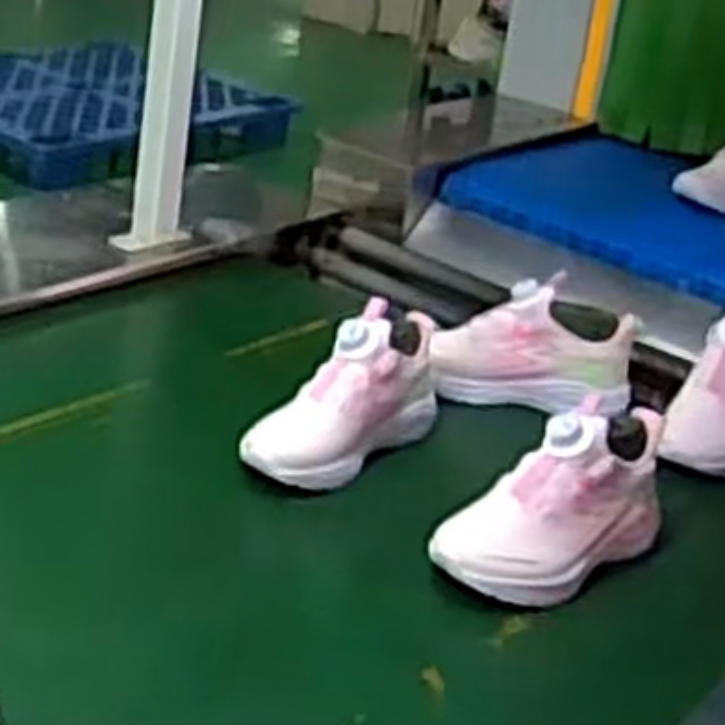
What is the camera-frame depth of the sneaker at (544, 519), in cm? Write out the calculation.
Opposite edges: (476, 593), (661, 416)
Physical size parallel to the image plane ≈ 21.2 cm
Apparent size = √((661 - 476)² + (593 - 416)²) = 256 px
Focal length ≈ 1360 px
Distance = focal length × physical size / apparent size = 1360 × 21.2 / 256 = 112.6 cm
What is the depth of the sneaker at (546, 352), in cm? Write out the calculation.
Opposite edges: (429, 343), (633, 343)
Physical size parallel to the image plane ≈ 21.2 cm
Apparent size = 633 - 429 = 204 px
Distance = focal length × physical size / apparent size = 1360 × 21.2 / 204 = 141.3 cm
